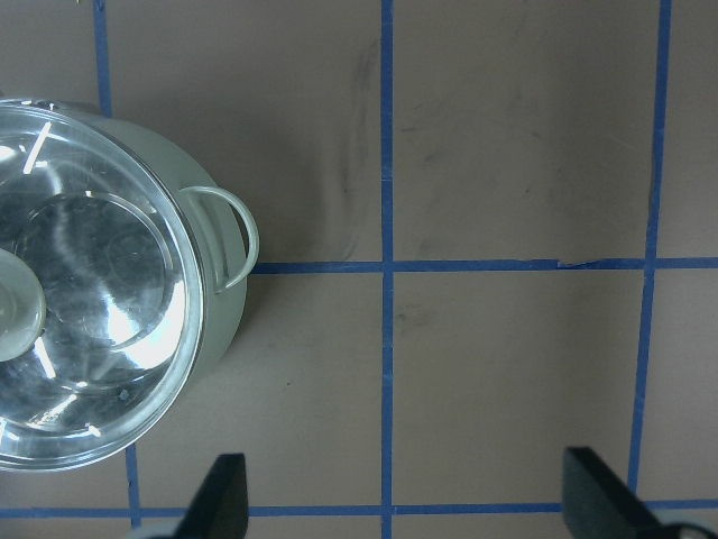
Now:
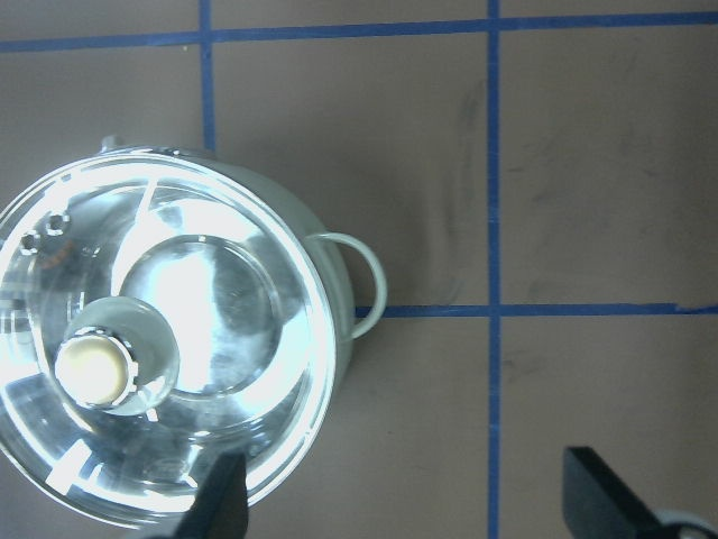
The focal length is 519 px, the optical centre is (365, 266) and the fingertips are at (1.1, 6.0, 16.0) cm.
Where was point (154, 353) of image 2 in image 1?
[17, 301]
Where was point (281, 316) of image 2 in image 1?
[171, 272]
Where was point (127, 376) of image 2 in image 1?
out of view
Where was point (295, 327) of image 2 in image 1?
[182, 281]
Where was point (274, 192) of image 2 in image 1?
[155, 147]
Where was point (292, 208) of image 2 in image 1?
[173, 162]
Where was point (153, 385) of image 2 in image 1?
[16, 333]
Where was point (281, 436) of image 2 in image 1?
[158, 384]
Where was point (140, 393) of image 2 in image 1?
[4, 340]
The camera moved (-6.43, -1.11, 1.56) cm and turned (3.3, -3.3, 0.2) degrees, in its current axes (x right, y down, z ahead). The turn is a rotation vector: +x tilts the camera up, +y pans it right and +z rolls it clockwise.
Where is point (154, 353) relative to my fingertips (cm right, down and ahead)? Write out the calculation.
Match in image 1: (17, 301)
Lens distortion: small
Corrected for the turn = (17, 301) rotated by (-3.3, 3.3, -0.2) degrees = (57, 331)
Shift in x = 57 − 154 = -97 px
Pixels from centre = 57 − 365 = -308 px
Depth = (focal length × move right − pixels from centre × move ahead) / shift = (519 × (-6.43) − (-308) × 1.56) / (-97) = (-3337.17 − (-480.48)) / (-97) = -2856.69 / (-97) = 29.5 cm
Right of the camera = (x − centre x) × depth / focal length = (154 − 365) × 29.5 / 519 = -12.0 cm
Down from the camera = (y − centre y) × depth / focal length = (353 − 266) × 29.5 / 519 = 4.9 cm
Offset = (right, down, depth) − fingertips = (-12.0, 4.9, 29.5) − (1.1, 6.0, 16.0) = (-13.1, -1.1, 13.5) cm
Between the fingers? no
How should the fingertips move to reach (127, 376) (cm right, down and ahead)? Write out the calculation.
Match in image 1: out of view, so can't triangulate
Depth ≈ 27.0 cm
Right of the camera = (x − centre x) × depth / focal length = (127 − 365) × 27.0 / 519 = -12.4 cm
Down from the camera = (y − centre y) × depth / focal length = (376 − 266) × 27.0 / 519 = 5.7 cm
Offset = (right, down, depth) − fingertips = (-12.4, 5.7, 27.0) − (1.1, 6.0, 16.0) = (-13.5, -0.3, 11.0) cm
Between the fingers? no
